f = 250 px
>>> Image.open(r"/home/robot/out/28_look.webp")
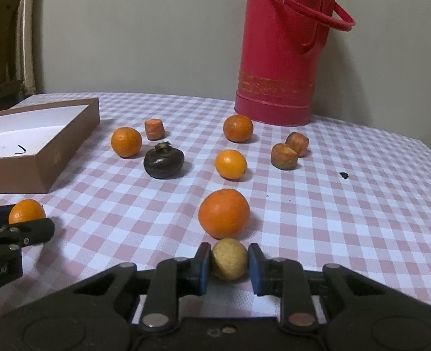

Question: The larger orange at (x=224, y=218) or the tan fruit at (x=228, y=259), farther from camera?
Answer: the larger orange

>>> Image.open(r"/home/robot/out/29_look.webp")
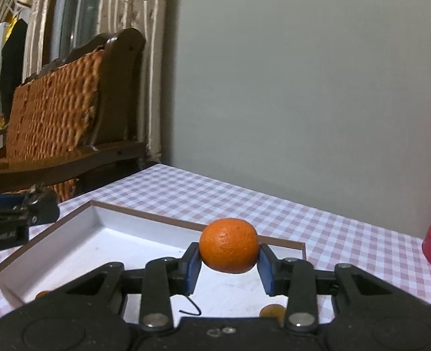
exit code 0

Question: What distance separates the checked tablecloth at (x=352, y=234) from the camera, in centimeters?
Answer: 38.6 cm

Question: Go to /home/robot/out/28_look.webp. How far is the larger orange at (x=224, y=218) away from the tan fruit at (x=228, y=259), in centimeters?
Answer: 5.0 cm

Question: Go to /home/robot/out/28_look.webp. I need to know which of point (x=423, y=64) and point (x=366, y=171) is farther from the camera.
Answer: point (x=423, y=64)

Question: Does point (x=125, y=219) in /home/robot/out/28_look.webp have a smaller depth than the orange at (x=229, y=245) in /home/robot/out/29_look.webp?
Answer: no

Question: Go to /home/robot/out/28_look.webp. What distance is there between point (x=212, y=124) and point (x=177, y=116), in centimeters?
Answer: 6.9 cm

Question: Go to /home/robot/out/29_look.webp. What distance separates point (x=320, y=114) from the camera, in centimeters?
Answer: 47.3 cm

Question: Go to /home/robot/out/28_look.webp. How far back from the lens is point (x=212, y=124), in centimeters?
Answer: 40.8 cm

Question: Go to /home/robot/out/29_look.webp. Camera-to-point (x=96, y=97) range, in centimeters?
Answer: 61.0 cm

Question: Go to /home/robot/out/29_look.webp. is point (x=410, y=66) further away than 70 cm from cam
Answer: no

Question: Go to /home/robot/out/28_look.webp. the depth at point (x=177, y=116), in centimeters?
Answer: 43.0 cm

